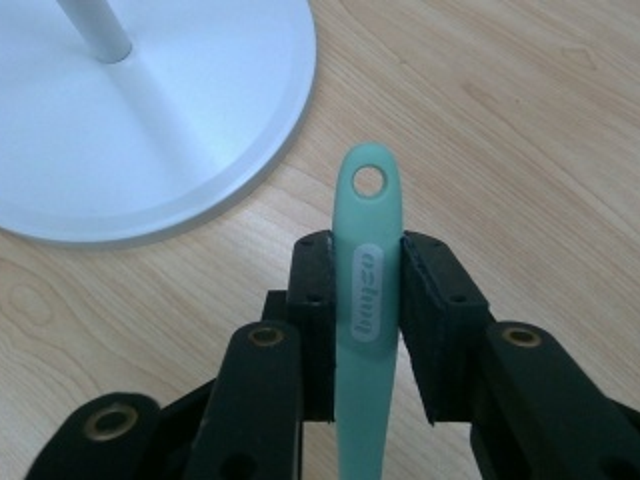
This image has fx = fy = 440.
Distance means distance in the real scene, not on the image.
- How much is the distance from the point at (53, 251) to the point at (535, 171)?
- 9.4in
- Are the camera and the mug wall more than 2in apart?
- can't see any mug wall
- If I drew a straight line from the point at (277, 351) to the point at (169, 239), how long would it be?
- 6.1in
